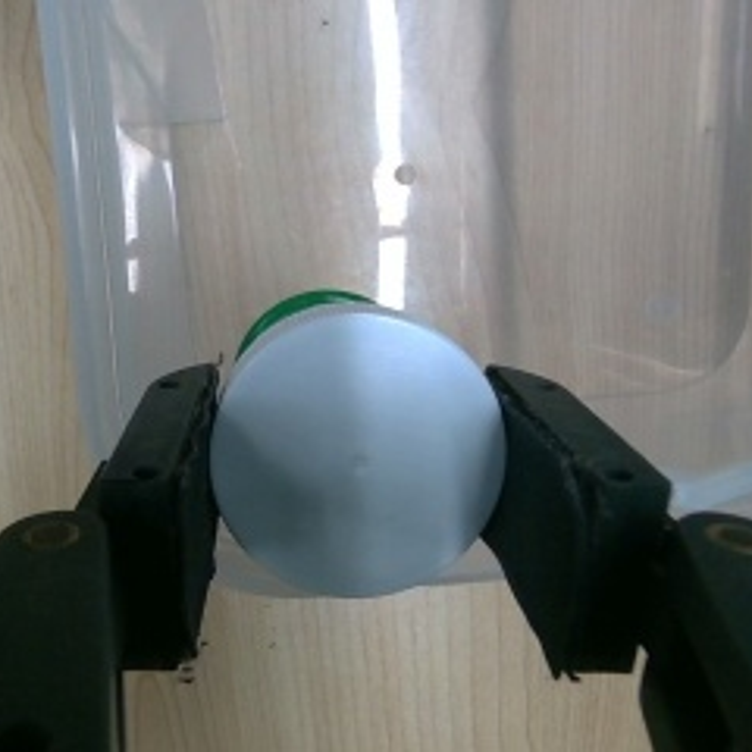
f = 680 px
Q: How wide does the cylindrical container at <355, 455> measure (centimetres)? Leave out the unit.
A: 3.8
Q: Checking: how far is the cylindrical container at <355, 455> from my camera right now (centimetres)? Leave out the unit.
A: 8.5
